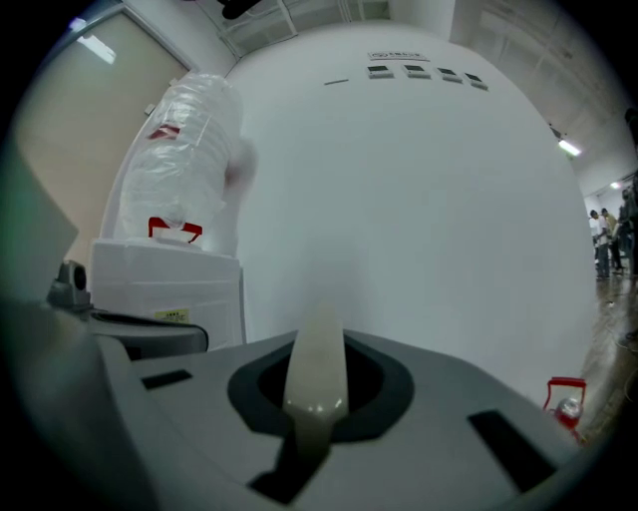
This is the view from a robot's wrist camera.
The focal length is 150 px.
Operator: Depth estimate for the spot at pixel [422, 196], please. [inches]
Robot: Its depth is about 9.6 inches.
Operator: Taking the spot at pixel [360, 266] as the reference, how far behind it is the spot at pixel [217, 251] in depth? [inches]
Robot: 4.0 inches behind.
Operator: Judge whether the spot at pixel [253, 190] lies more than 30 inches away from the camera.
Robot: No.
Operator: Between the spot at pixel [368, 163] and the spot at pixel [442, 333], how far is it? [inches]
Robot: Somewhere around 14.2 inches.
